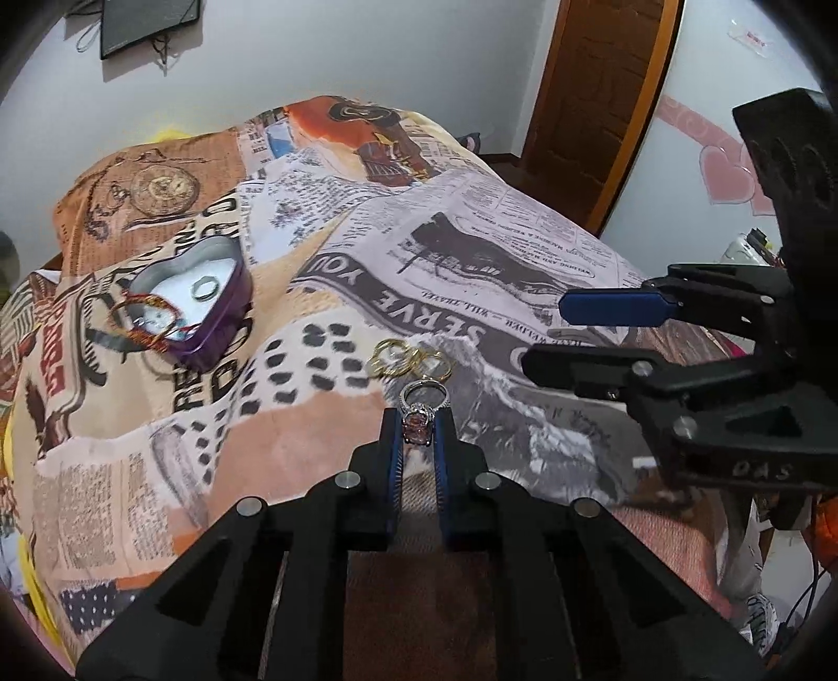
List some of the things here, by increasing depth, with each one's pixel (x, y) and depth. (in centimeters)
- gold ring: [404, 365]; 15.1 cm
- purple heart-shaped box: [201, 351]; 16.5 cm

